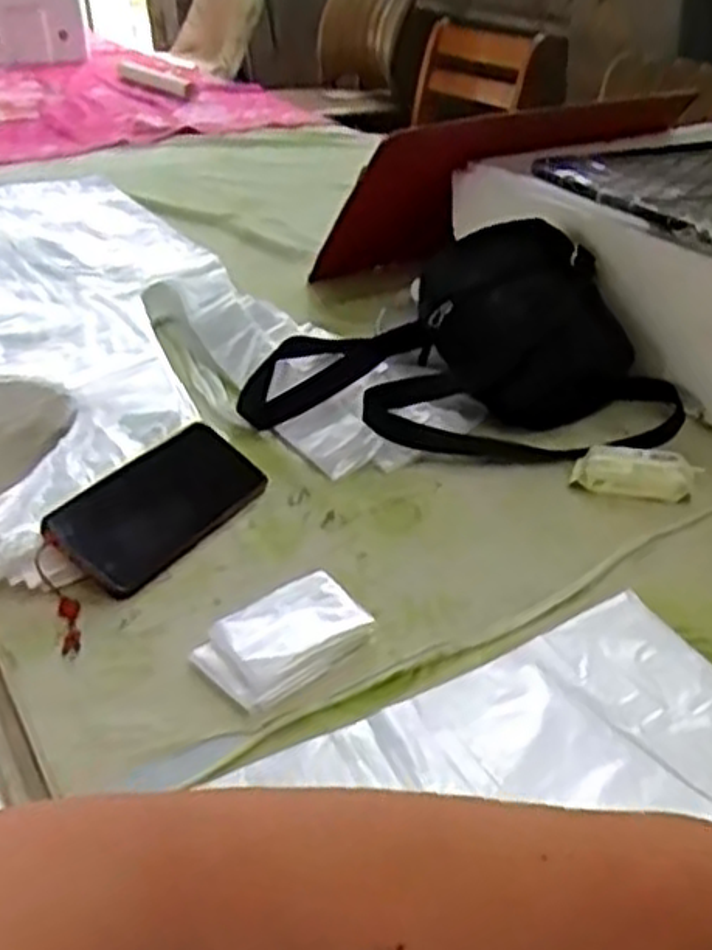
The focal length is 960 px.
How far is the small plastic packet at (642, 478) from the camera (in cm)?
78.2
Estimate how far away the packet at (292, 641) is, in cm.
60.7
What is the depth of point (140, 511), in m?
0.721
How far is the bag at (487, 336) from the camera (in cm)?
87.7
